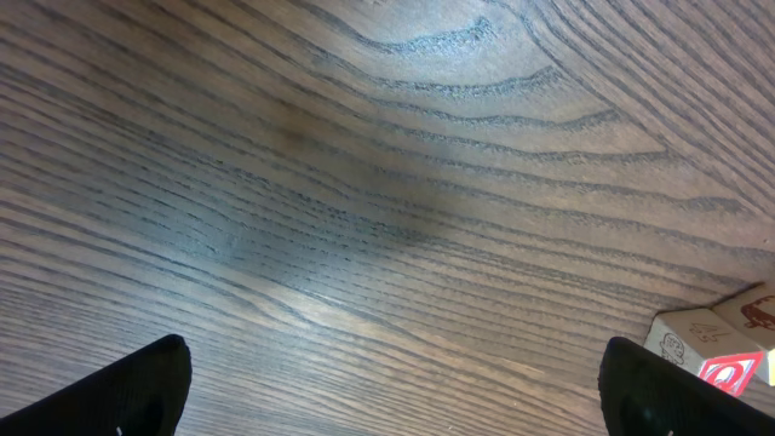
Tell me how far into the scene the red-faced cube at pixel (693, 338) sits, measured from the camera.

Approximately 0.183 meters

Estimate the left/right move needed to align the gripper with the red-faced cube at pixel (693, 338).

0.144 meters right

